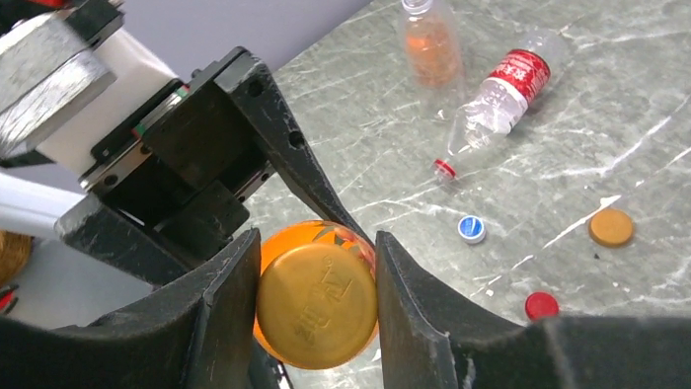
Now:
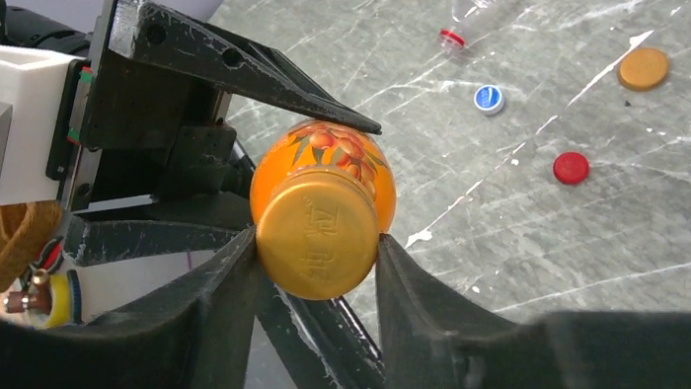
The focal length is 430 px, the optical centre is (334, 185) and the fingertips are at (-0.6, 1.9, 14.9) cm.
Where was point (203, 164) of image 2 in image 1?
[209, 226]
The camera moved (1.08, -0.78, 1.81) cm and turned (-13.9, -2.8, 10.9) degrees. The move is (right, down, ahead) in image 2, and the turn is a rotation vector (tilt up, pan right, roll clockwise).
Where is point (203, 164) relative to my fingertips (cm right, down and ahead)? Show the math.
In image 1: (209, 226)
Lens distortion: small
Corrected for the turn = (209, 226) rotated by (13.9, 2.8, -10.9) degrees = (231, 143)
Parallax in x = 231 - 203 = 28 px
Pixels from centre = 231 - 334 = -103 px
Depth = (focal length * move right - pixels from centre * move ahead) / parallax = (430 * 1.08 - (-103) * 1.81) / 28 = (464.4 - (-186.43)) / 28 = 650.83 / 28 = 23.2 cm
Right of the camera = (x - centre x) * depth / focal length = (203 - 334) * 23.2 / 430 = -7.1 cm
Down from the camera = (y - centre y) * depth / focal length = (164 - 185) * 23.2 / 430 = -1.1 cm
Offset = (right, down, depth) - fingertips = (-7.1, -1.1, 23.2) - (-0.6, 1.9, 14.9) = (-6.5, -3.0, 8.3) cm
Would the fingertips close on that exact spot? no
